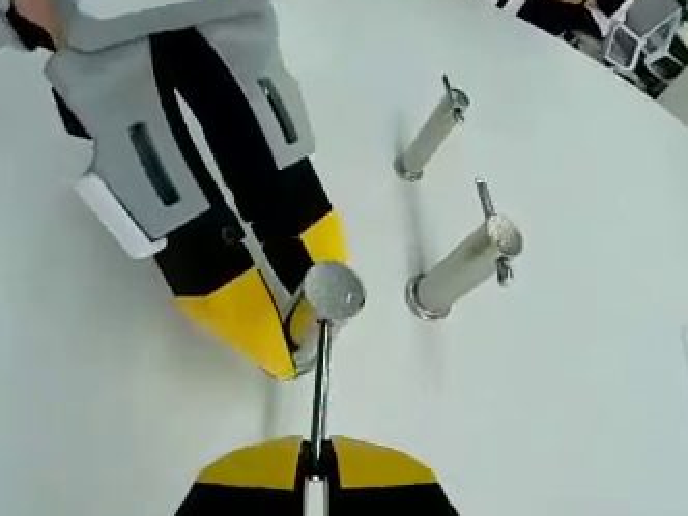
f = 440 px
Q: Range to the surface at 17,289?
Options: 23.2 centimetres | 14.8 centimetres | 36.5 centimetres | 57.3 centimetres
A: 14.8 centimetres
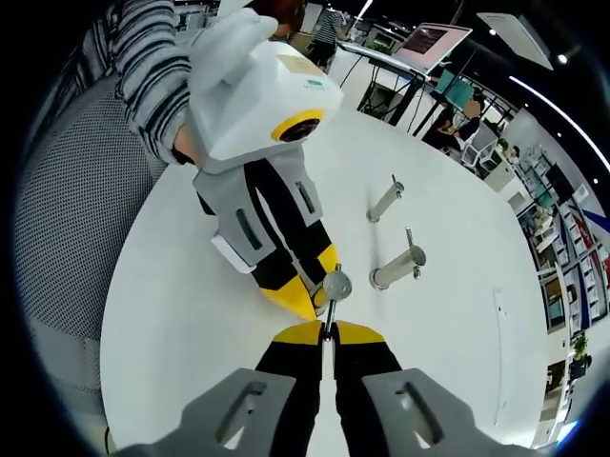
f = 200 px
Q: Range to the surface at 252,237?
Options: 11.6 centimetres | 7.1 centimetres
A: 11.6 centimetres
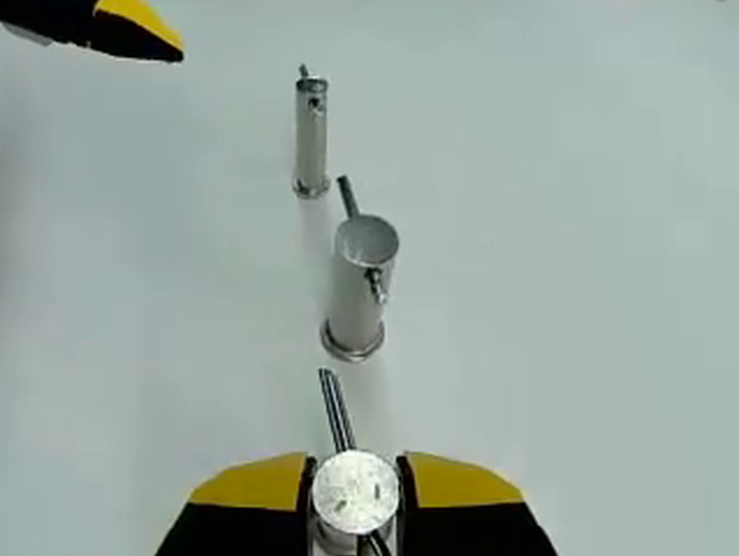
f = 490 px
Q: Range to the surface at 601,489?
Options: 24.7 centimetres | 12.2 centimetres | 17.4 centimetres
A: 17.4 centimetres
